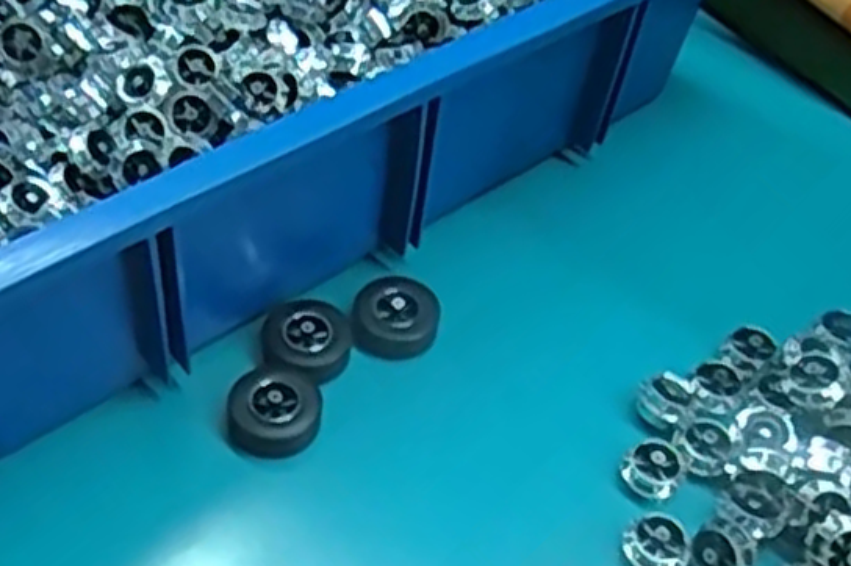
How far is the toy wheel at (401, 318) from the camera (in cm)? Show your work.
Edges: (350, 314), (441, 314)
Actual size: about 4.0 cm
Size in the image = 441 - 350 = 91 px
Focal length: about 1070 px
Distance = focal length * actual size / size in the image = 1070 * 4.0 / 91 = 47.0 cm
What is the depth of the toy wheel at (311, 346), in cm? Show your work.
Edges: (260, 341), (352, 341)
Actual size: about 4.0 cm
Size in the image = 352 - 260 = 92 px
Distance = focal length * actual size / size in the image = 1070 * 4.0 / 92 = 46.5 cm
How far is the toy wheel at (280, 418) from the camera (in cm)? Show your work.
Edges: (225, 412), (322, 412)
Actual size: about 3.9 cm
Size in the image = 322 - 225 = 97 px
Distance = focal length * actual size / size in the image = 1070 * 3.9 / 97 = 43.0 cm
